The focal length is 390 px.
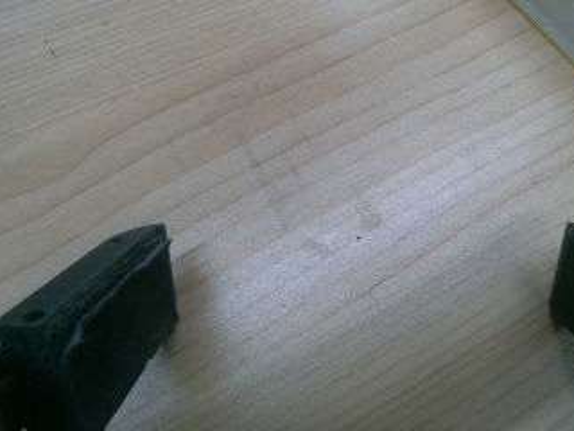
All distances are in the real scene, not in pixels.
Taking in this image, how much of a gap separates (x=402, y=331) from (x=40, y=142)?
0.378 feet

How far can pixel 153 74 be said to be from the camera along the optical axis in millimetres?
125

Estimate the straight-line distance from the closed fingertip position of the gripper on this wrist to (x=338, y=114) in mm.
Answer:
37

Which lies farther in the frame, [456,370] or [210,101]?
[210,101]

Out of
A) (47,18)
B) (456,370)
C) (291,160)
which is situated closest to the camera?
(456,370)

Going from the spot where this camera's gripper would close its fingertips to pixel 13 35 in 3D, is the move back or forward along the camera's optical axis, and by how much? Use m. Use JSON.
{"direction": "forward", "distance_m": 0.023}

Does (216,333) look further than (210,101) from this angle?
No

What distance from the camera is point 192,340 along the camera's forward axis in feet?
0.32

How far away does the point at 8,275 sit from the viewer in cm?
10.7

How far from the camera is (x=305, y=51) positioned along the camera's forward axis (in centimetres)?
12.3

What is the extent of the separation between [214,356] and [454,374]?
58 mm

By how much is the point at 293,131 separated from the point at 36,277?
78 mm

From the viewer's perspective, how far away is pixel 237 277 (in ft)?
0.33

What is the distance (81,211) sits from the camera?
0.365ft

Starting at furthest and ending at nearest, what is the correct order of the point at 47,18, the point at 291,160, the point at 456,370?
the point at 47,18, the point at 291,160, the point at 456,370

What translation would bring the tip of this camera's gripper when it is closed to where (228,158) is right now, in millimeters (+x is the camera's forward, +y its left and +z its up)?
(2, 37, 23)

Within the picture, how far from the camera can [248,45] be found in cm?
12.6

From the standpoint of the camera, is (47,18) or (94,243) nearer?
(94,243)

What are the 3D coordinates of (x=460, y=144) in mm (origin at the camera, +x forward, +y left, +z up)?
(108, -50, 21)

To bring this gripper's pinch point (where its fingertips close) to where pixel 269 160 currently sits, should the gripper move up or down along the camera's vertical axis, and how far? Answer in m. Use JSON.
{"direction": "up", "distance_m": 0.022}

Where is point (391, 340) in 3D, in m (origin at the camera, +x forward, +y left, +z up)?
(0.093, -0.026, -0.031)

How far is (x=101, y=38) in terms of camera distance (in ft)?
0.43

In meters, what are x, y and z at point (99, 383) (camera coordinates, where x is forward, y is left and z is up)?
(0.065, 0.030, -0.027)

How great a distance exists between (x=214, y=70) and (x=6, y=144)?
0.211ft

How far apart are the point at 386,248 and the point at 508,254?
0.03m

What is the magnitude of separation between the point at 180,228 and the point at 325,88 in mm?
59

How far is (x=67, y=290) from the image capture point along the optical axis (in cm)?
6.4
